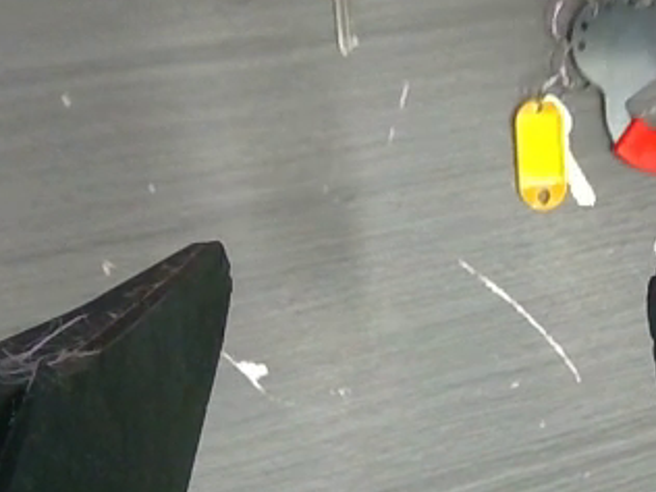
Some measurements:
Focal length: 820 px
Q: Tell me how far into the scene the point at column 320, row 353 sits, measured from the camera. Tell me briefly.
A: It's about 34.2 centimetres away.
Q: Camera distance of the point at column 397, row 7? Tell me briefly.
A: Approximately 33.3 centimetres.
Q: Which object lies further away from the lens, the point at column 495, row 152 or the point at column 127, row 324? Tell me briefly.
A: The point at column 495, row 152, by depth.
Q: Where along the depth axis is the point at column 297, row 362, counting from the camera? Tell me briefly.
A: About 34.1 centimetres.
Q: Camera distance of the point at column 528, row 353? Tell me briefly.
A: Around 35.5 centimetres.
